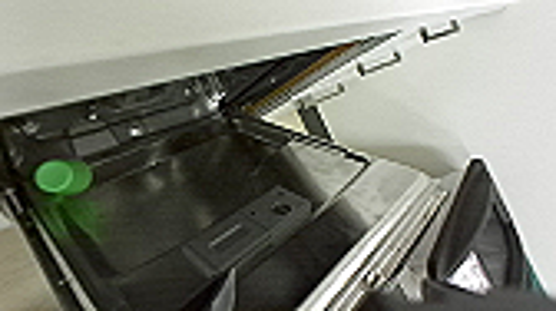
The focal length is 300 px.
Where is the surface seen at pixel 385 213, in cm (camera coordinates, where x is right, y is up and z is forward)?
(17.4, -9.4, 48.4)

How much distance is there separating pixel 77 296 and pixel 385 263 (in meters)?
0.416

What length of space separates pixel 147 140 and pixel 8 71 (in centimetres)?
71.4

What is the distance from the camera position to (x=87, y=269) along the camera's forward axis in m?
0.400

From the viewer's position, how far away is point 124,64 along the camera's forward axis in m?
0.128

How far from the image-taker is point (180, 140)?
79.3 centimetres

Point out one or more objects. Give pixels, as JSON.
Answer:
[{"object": "dishwasher", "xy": [223, 206]}]

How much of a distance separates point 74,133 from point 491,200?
1.059 metres

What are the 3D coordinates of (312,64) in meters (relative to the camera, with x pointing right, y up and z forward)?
(0.077, 0.201, 0.662)

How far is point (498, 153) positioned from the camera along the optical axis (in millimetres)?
908

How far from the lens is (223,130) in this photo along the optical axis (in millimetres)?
848

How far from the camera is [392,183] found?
0.545m

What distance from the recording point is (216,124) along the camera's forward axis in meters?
0.873

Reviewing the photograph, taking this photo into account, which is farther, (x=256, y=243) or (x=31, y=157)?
(x=31, y=157)

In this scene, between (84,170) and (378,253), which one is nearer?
(378,253)

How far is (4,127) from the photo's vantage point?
0.589 meters

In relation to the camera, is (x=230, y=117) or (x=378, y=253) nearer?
(x=378, y=253)

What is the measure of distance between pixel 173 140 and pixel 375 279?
0.598 meters
